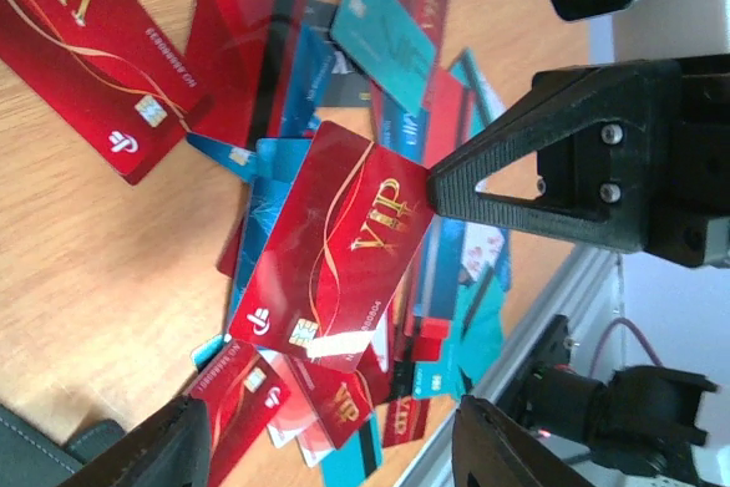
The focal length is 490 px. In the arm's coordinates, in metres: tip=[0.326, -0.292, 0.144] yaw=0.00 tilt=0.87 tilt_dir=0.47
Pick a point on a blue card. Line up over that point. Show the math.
Blue card: pixel (374, 29)
Spot straight below the gripper: (83, 312)
Offset right in the picture ≈ 0.160 m
Offset up in the picture ≈ 0.142 m
Picture right, in the arm's axes = (cos(yaw), sin(yaw)) = (cos(0.00), sin(0.00)) = (1.000, 0.000)
Picture up, in the arm's axes = (-sin(yaw), cos(yaw)) = (0.000, 1.000)
Move = offset right * picture right + offset up * picture up = 0.160 * (1.000, 0.000) + 0.142 * (0.000, 1.000) = (0.160, 0.142) m
New position = tip + move = (0.326, -0.292) + (0.160, 0.142) = (0.486, -0.150) m
Distance to move = sqrt(0.160^2 + 0.142^2) = 0.214 m
Already lined up (within 0.02 m)? 0.214 >= 0.02, so no
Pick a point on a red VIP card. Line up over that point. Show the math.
Red VIP card: pixel (351, 223)
Spot straight below the gripper: (83, 312)
Offset right in the picture ≈ 0.064 m
Offset up in the picture ≈ 0.035 m
Picture right, in the arm's axes = (cos(yaw), sin(yaw)) = (cos(0.00), sin(0.00)) = (1.000, 0.000)
Picture up, in the arm's axes = (-sin(yaw), cos(yaw)) = (0.000, 1.000)
Move = offset right * picture right + offset up * picture up = 0.064 * (1.000, 0.000) + 0.035 * (0.000, 1.000) = (0.064, 0.035) m
New position = tip + move = (0.326, -0.292) + (0.064, 0.035) = (0.390, -0.257) m
Distance to move = sqrt(0.064^2 + 0.035^2) = 0.073 m
Already lined up (within 0.02 m)? 0.073 >= 0.02, so no
